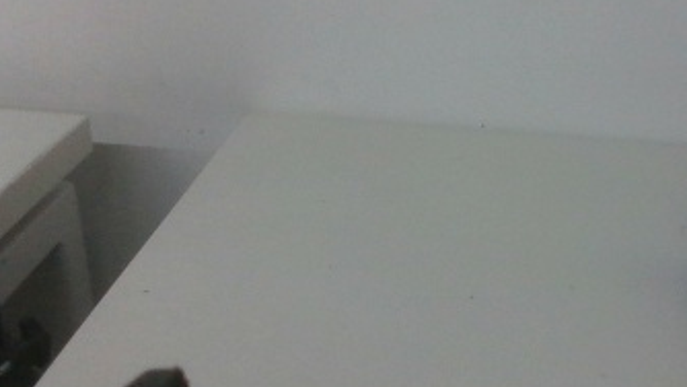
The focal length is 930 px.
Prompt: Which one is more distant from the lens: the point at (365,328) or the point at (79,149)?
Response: The point at (79,149)

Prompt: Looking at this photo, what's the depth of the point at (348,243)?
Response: 0.516 m

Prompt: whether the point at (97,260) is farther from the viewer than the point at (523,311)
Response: Yep

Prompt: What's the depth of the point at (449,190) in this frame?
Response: 0.575 m

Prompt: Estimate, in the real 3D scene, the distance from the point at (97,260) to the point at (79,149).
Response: 0.139 m

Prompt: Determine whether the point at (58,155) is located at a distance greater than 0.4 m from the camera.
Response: Yep

